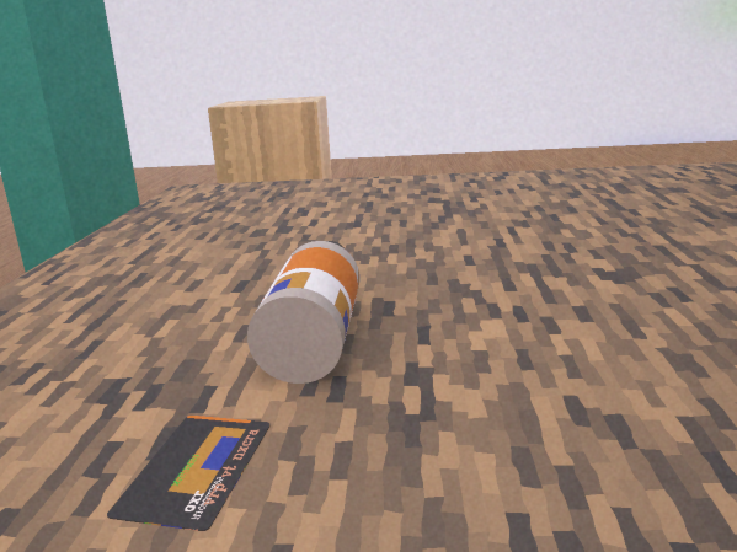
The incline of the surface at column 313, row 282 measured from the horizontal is 18°.
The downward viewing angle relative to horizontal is 21°.
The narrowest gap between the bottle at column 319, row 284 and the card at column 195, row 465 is 4 centimetres.
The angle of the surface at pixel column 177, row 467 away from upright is 90°.
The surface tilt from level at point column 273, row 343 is 90°.
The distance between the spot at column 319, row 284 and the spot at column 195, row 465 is 14 centimetres.
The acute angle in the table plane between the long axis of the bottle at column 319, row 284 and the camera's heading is 6°.
